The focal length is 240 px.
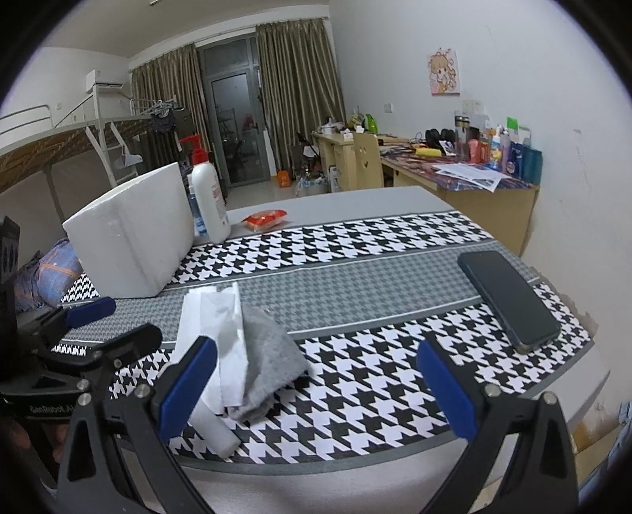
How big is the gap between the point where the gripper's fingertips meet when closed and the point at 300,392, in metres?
0.080

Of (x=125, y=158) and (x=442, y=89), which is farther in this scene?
(x=125, y=158)

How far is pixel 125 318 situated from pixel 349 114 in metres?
3.642

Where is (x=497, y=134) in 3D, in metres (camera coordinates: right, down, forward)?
(0.794, -0.590, 0.714)

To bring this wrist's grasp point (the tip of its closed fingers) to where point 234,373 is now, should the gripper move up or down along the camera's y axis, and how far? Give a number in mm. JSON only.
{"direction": "down", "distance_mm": 42}

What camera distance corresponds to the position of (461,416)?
0.204 ft

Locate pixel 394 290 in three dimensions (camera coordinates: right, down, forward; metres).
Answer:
(0.089, 0.024, 0.265)

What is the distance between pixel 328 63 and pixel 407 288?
3992 millimetres

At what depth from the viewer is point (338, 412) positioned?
159 millimetres

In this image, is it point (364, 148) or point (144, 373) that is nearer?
point (144, 373)

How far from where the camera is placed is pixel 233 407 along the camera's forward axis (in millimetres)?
152

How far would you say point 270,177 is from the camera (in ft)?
12.481

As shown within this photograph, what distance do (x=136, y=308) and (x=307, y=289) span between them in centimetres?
25.9

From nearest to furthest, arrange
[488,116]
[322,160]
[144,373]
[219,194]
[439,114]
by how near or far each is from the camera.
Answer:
[144,373] → [219,194] → [488,116] → [439,114] → [322,160]

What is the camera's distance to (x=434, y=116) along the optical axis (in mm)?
1217

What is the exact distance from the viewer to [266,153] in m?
3.587

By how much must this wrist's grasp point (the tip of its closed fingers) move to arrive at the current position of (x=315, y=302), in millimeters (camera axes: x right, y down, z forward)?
(-2, -1, 134)

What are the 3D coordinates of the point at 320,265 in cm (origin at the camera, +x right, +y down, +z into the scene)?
(0.5, -0.5, 32.0)

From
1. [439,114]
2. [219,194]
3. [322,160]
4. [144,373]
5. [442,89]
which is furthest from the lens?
[322,160]

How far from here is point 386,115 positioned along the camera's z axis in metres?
1.909

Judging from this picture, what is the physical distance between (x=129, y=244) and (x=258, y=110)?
3881mm

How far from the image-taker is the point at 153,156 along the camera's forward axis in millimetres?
3027

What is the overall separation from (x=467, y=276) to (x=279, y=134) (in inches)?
146.72

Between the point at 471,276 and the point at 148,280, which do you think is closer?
the point at 471,276

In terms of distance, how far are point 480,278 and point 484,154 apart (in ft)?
3.132

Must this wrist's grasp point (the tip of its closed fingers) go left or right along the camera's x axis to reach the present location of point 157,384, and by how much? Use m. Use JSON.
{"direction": "left", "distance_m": 0.059}

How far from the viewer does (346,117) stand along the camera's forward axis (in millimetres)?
3131
